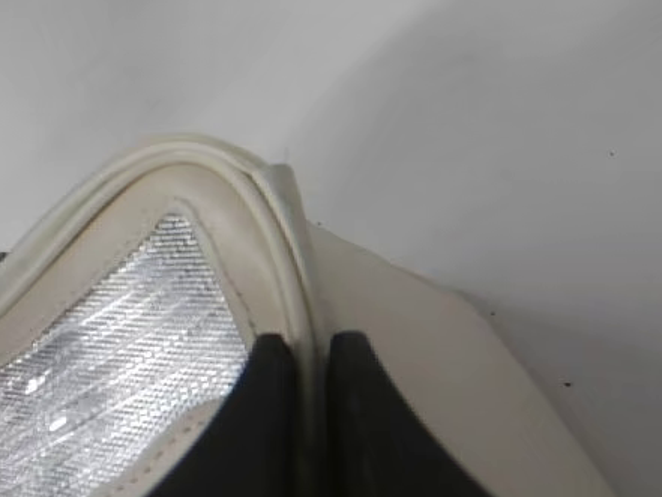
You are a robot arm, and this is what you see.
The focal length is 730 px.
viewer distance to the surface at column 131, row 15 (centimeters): 38.8
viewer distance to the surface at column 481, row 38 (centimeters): 27.2
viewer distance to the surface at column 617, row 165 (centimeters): 23.4
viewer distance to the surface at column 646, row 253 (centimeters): 22.2
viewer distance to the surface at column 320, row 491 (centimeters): 10.0
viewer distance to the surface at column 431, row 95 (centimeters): 27.7
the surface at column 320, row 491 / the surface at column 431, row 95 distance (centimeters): 20.2
